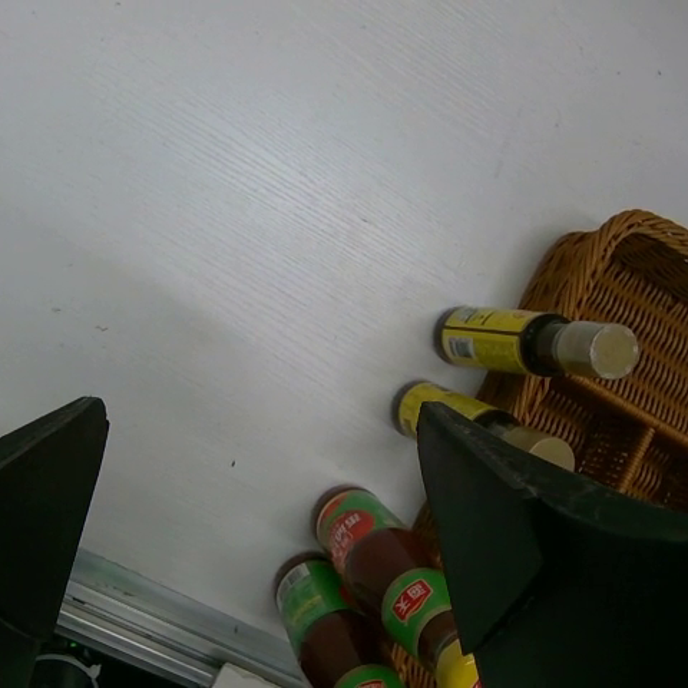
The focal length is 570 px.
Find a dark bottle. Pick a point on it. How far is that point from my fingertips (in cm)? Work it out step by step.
Where the fingertips would meet: at (258, 412), depth ~ 14.9 cm
Dark bottle: at (523, 343), depth ~ 31.6 cm
Forward = object depth - fingertip depth = 31.6 - 14.9 = 16.7 cm
Right of the fingertips ~ 14.3 cm
Down from the fingertips ~ -2.0 cm
Total distance = sqrt(forward**2 + right**2 + down**2) = sqrt(16.7**2 + 14.3**2 + (-2.0)**2) = 22.1 cm
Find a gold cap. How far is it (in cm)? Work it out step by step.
Location: (591, 350)
Edges: (594, 376), (599, 322)
Span in pixels = sqrt((599 - 594)**2 + (376 - 322)**2) = 54 px
Actual span ~ 2.6 cm
Depth = focal length * actual span / span in pixels = 570 * 2.6 / 54 = 27.4 cm
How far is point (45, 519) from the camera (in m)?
0.114
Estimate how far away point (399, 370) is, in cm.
41.2
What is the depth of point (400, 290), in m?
0.407
